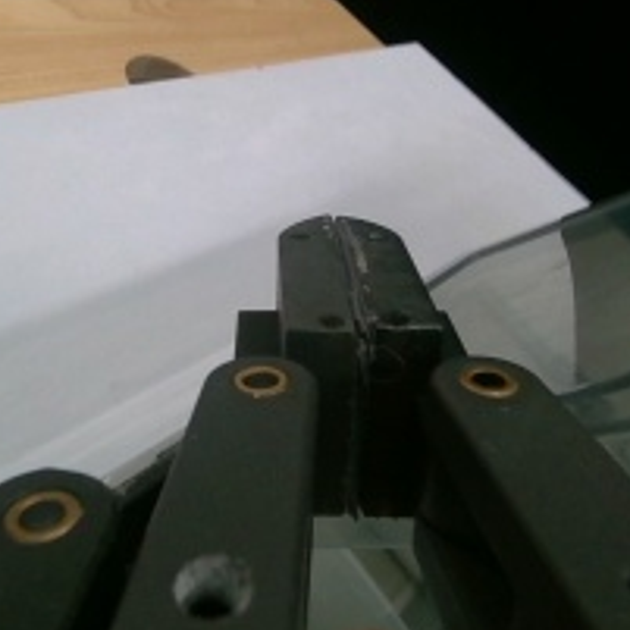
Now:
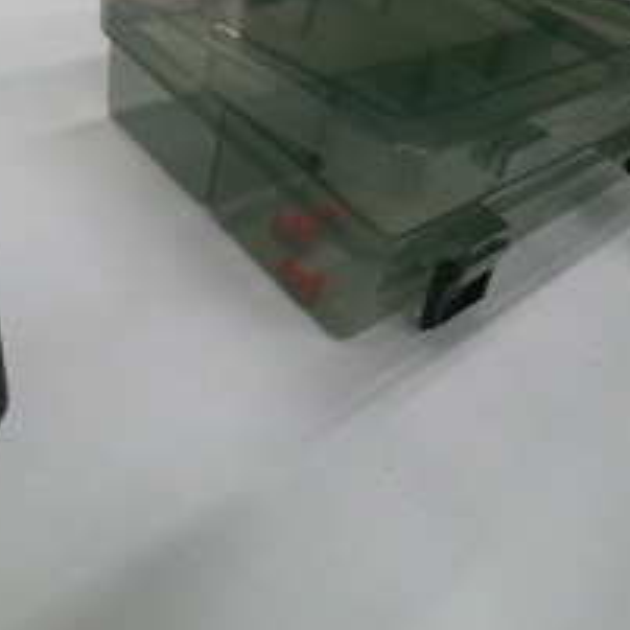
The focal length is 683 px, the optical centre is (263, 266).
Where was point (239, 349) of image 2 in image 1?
out of view
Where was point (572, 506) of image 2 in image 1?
out of view
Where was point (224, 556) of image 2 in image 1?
out of view
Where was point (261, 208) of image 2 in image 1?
out of view
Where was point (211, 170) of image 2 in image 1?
out of view
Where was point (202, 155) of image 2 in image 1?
out of view
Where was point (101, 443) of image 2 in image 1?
out of view
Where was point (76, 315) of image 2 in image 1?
out of view
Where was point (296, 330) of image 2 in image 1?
out of view
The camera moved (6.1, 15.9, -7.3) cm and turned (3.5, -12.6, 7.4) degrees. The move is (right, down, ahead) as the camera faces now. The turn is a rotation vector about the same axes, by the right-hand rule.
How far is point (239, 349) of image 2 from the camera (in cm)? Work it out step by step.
In image 1: out of view, so can't triangulate
Depth ≈ 18.7 cm
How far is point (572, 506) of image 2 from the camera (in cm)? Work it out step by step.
In image 1: out of view, so can't triangulate
Depth ≈ 17.3 cm
